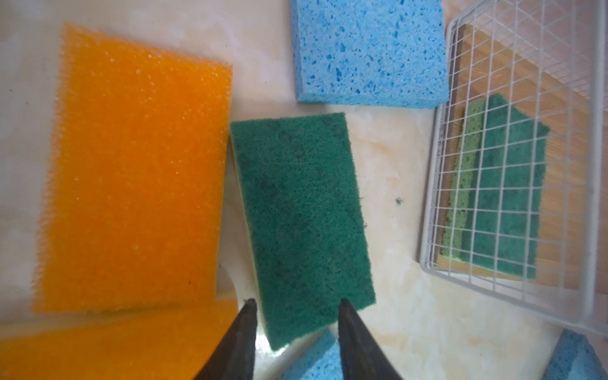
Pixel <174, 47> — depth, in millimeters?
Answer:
It's 119mm away.
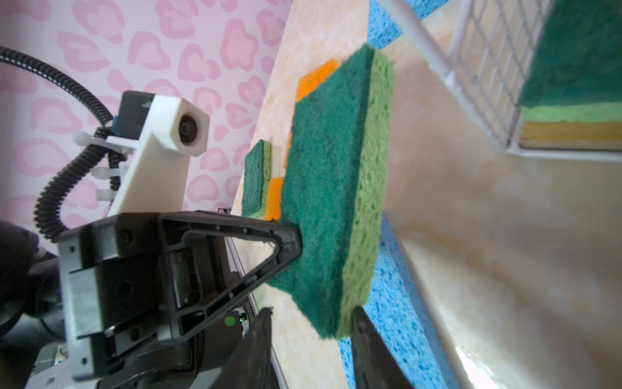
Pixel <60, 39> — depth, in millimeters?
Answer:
It's 345mm away.
